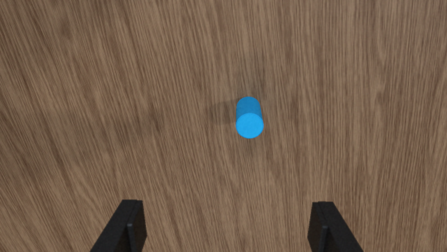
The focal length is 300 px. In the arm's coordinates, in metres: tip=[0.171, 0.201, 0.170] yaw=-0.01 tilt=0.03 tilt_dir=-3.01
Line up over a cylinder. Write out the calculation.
Cylinder: at (249, 117)
Going straight down, the gripper lands at: (233, 94)
Gap right in the picture ≈ 0.013 m
Gap up in the picture ≈ -0.006 m
Picture right, in the arm's axes = (cos(yaw), sin(yaw)) = (cos(-0.01), sin(-0.01)) = (1.000, -0.010)
Picture up, in the arm's axes = (-sin(yaw), cos(yaw)) = (0.010, 1.000)
Move = gap right * picture right + gap up * picture up = 0.013 * (1.000, -0.010) + (-0.006) * (0.010, 1.000) = (0.013, -0.006) m
Target = tip + move = (0.171, 0.201) + (0.013, -0.006) = (0.184, 0.195) m
Distance to move = sqrt(0.013^2 + (-0.006)^2) = 0.014 m
Already lined up (within 0.02 m)? 0.014 < 0.02, so yes
